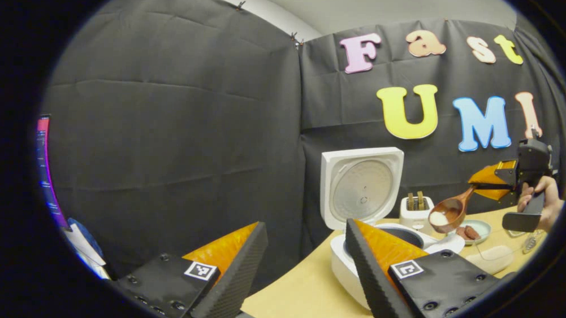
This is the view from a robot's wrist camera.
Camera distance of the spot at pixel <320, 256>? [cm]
56.3
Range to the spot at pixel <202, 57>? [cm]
67.5
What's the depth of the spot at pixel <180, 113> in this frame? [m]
0.634
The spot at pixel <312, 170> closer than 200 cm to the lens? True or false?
true
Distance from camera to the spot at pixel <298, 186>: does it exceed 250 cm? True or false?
false
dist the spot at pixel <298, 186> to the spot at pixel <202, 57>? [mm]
1011
